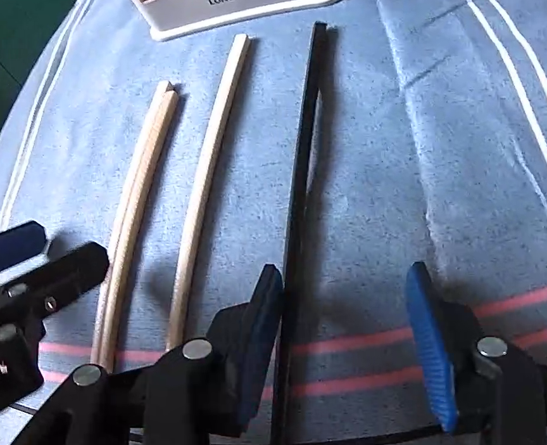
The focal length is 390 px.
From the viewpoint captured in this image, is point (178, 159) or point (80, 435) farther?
point (178, 159)

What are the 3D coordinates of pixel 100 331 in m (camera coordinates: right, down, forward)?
(-0.079, 0.050, 0.160)

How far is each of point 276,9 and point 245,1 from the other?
2.0 cm

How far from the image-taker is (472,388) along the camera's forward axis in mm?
69

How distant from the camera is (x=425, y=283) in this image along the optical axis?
0.348 ft

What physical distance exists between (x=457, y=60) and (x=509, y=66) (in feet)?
0.086

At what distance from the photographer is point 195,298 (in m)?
0.155

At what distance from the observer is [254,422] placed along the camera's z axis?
128 millimetres

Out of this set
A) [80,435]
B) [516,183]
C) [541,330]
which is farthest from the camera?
[516,183]

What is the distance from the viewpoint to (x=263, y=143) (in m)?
0.175

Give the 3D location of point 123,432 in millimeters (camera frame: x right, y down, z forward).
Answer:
(-36, 48, 75)

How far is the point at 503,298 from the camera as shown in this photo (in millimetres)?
115

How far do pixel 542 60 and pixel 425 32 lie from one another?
6.2 cm

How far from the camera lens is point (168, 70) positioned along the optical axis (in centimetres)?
22.1

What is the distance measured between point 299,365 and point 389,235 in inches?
2.27

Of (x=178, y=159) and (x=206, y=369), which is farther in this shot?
(x=178, y=159)

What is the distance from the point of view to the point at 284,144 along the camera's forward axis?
17.1cm
